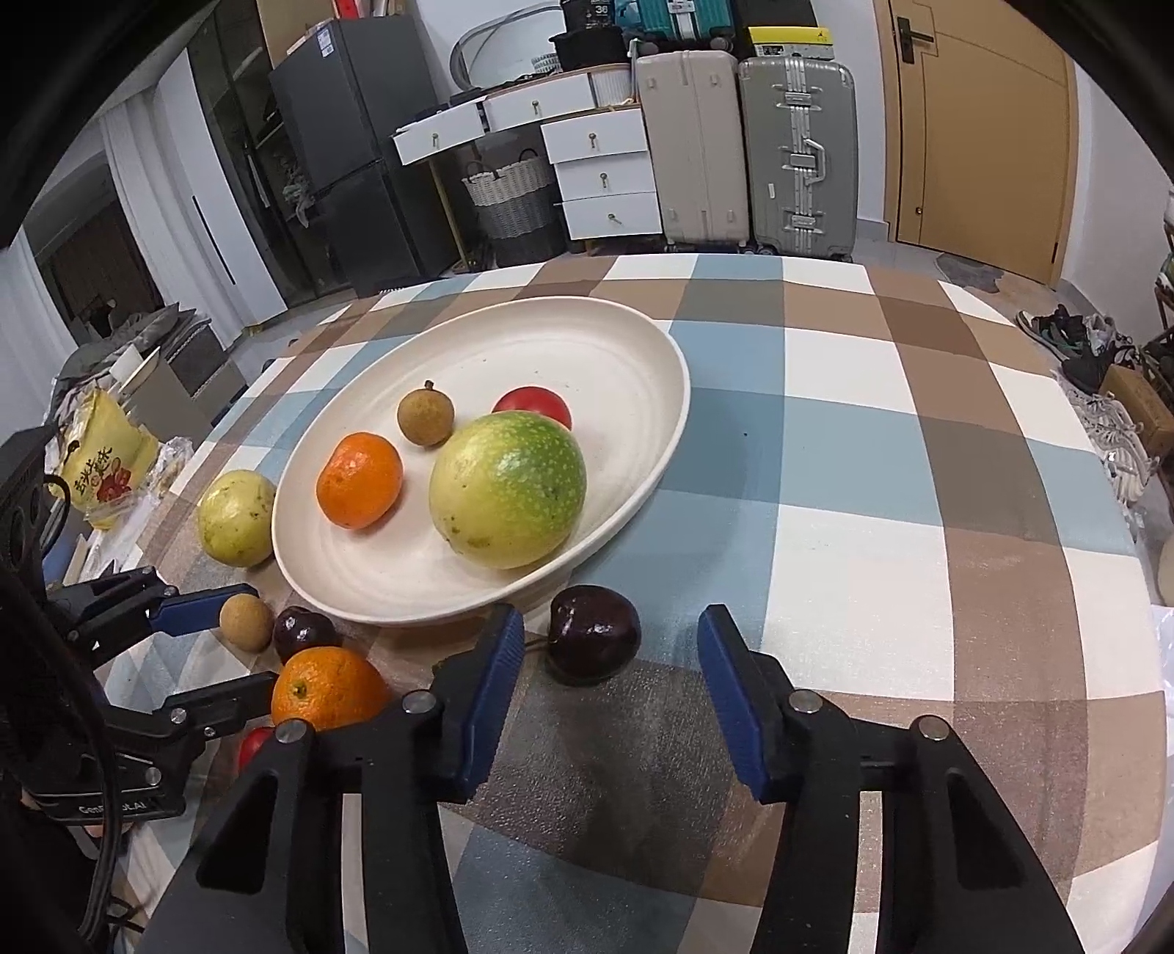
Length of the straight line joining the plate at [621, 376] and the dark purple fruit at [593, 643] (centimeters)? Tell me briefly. Close to 13.5 cm.
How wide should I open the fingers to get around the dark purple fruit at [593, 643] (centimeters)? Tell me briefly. 2.5 cm, roughly.
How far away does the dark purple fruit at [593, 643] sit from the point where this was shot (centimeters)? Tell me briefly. Maybe 11.5 cm.
